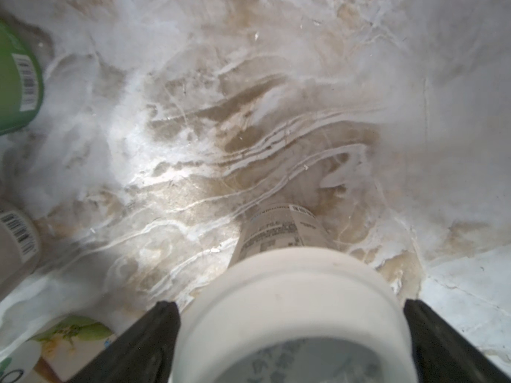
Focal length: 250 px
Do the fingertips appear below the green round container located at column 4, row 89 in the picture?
Yep.

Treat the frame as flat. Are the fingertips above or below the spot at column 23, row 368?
Above.

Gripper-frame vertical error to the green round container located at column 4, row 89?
0.072 m up.

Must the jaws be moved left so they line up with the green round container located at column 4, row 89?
Yep.

